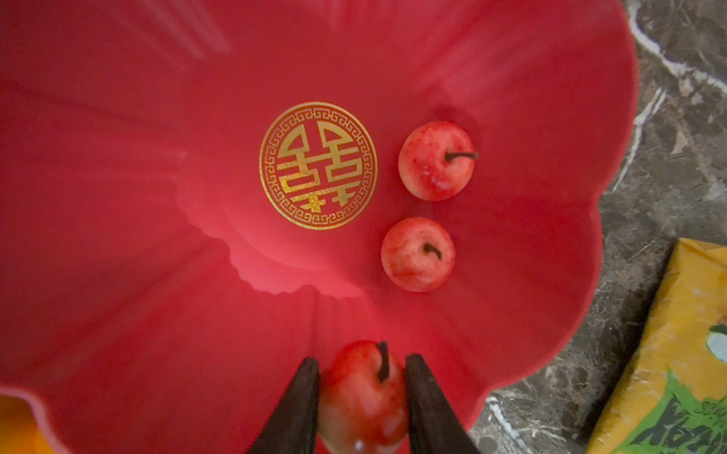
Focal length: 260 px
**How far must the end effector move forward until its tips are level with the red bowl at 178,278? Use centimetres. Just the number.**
2.7

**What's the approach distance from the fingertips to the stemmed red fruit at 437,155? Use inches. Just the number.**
2.0

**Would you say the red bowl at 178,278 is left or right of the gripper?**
left

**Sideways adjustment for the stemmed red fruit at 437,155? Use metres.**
right by 0.032

